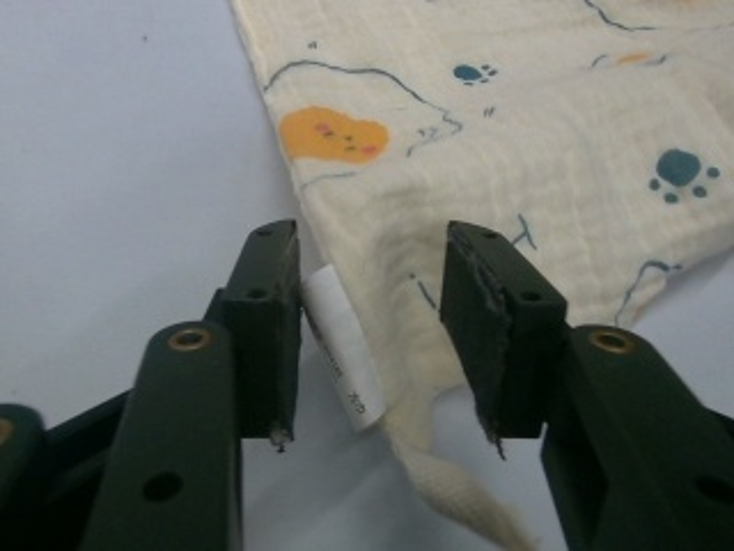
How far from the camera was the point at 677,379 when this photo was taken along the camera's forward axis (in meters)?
0.068

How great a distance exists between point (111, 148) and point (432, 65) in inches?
4.50

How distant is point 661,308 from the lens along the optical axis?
143 mm

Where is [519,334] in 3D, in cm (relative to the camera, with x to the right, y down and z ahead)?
(2.3, 0.9, 7.8)

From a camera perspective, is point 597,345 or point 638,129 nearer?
point 597,345

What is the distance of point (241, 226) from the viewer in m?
0.144

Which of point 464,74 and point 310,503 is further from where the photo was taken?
point 464,74

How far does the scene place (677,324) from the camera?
14.6 cm

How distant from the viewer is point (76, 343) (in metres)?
0.122

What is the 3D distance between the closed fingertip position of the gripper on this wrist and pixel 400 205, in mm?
24

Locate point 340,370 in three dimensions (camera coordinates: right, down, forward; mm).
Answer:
(-5, 19, 97)

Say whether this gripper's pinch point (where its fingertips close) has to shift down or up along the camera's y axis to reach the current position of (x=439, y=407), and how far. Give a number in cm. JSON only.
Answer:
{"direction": "down", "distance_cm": 2.4}

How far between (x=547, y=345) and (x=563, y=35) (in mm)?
167

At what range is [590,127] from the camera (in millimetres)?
148

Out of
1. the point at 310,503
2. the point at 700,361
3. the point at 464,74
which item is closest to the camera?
the point at 310,503

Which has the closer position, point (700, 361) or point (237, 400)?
point (237, 400)

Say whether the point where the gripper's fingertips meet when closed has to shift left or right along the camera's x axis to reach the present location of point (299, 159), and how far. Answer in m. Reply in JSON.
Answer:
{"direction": "left", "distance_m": 0.024}

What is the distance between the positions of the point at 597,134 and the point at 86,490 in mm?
150

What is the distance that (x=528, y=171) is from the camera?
13.3cm

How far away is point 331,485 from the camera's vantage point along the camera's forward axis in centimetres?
11.5

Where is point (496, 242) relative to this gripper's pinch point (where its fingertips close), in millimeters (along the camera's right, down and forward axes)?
(21, -13, -16)

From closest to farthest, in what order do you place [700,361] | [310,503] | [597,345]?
[597,345] < [310,503] < [700,361]

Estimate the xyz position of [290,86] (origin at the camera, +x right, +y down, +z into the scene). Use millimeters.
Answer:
(-27, -65, 169)

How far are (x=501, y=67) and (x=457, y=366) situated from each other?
0.121m

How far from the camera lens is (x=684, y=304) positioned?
14.8cm

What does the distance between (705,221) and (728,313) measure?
0.028 m
